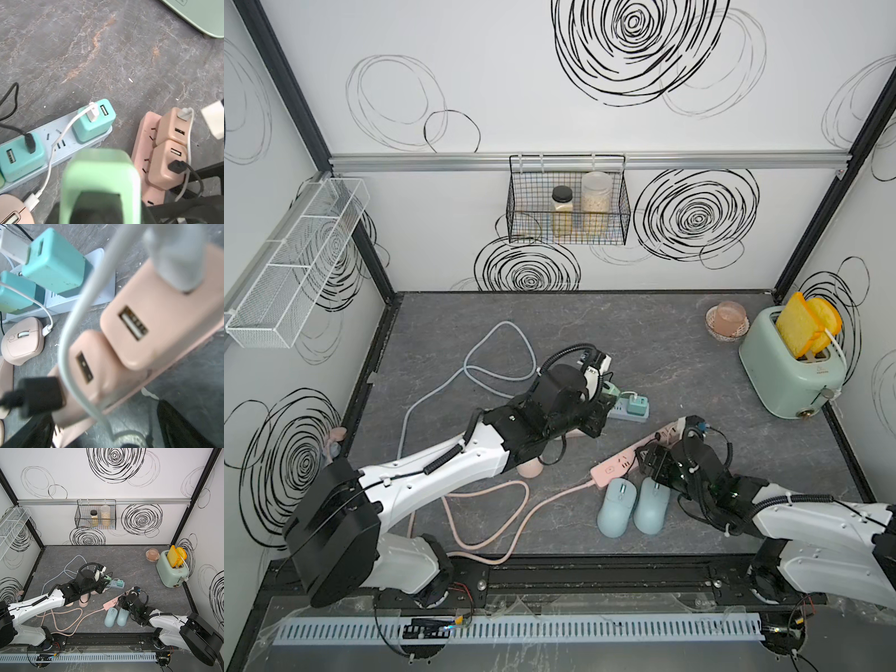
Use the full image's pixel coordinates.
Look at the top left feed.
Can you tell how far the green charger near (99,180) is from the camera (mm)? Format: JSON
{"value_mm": 76}
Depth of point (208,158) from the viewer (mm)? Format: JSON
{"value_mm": 353}
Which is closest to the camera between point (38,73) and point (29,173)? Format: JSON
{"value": "point (29,173)"}
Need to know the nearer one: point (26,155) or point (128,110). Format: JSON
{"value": "point (26,155)"}
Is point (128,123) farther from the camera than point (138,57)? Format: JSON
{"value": false}
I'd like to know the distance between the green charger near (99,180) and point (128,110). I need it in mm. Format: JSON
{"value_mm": 273}
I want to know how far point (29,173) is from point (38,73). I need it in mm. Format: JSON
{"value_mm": 142}
